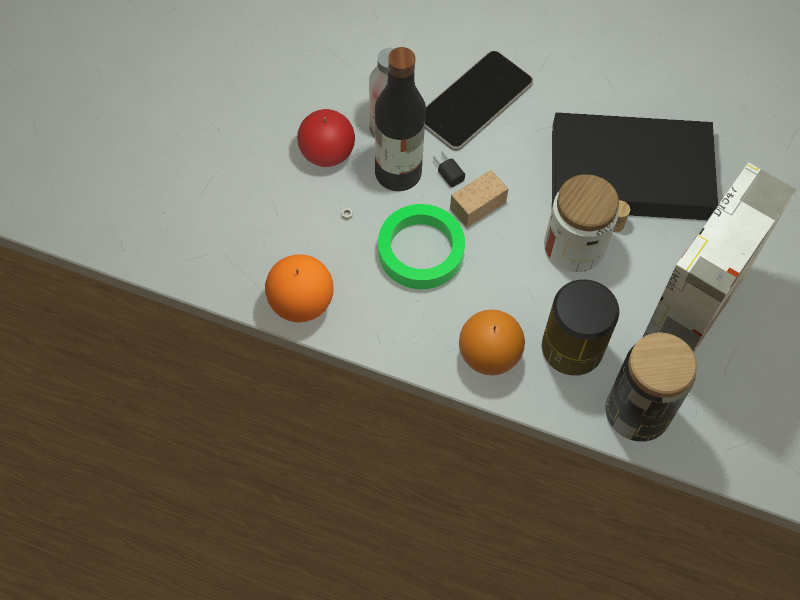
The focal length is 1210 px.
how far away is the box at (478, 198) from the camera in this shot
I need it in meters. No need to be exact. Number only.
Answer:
1.5
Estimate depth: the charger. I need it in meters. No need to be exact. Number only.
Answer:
1.5
